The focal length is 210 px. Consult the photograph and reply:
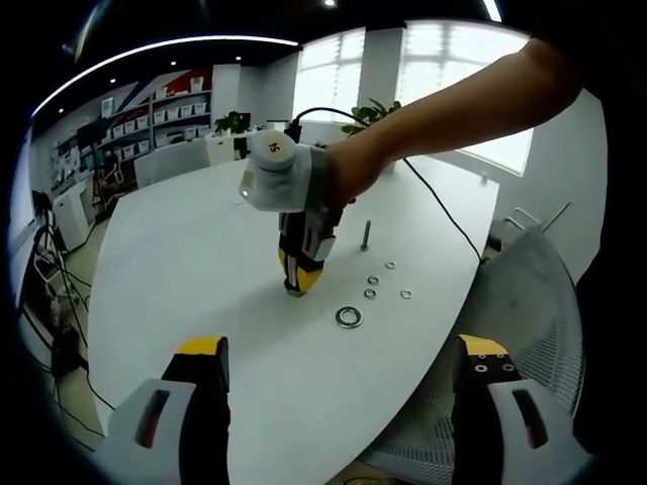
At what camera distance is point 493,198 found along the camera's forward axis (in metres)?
0.949

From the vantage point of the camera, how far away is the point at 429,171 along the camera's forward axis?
1185mm

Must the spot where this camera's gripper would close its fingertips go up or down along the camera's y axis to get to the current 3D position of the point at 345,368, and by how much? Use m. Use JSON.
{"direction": "down", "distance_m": 0.077}

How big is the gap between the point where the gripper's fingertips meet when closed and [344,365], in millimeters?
125

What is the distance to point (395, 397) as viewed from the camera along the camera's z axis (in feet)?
0.599

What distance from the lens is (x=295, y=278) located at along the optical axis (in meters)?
0.286

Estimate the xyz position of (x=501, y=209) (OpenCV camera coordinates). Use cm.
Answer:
(185.7, -41.9, 185.2)

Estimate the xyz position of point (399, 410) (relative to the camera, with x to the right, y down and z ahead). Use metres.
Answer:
(0.067, 0.172, 0.169)

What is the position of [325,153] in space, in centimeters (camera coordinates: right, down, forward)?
(-1.1, -9.1, 19.4)

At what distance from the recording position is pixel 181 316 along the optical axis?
0.231 meters

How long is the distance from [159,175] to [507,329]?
1.416 meters

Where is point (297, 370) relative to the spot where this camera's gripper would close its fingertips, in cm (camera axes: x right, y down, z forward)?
(-4.6, 7.7, 8.9)

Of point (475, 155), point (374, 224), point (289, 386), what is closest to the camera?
point (289, 386)

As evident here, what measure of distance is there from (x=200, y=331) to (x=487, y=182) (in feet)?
6.318

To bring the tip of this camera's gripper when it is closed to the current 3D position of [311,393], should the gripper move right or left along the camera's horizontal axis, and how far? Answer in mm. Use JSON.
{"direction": "left", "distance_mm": 29}

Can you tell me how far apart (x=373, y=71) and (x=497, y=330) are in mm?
3372

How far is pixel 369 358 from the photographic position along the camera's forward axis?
224 mm

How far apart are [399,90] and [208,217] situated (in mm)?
2906

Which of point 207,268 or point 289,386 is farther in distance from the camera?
point 207,268

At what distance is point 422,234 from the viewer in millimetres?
486

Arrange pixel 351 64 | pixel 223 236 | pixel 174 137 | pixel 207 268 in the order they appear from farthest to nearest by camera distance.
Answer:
pixel 174 137
pixel 351 64
pixel 223 236
pixel 207 268

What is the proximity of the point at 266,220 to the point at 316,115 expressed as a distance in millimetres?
3695

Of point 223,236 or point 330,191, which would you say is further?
point 223,236

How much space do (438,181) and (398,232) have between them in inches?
28.40

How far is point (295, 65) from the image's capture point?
3069 mm

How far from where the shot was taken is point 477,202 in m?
0.806
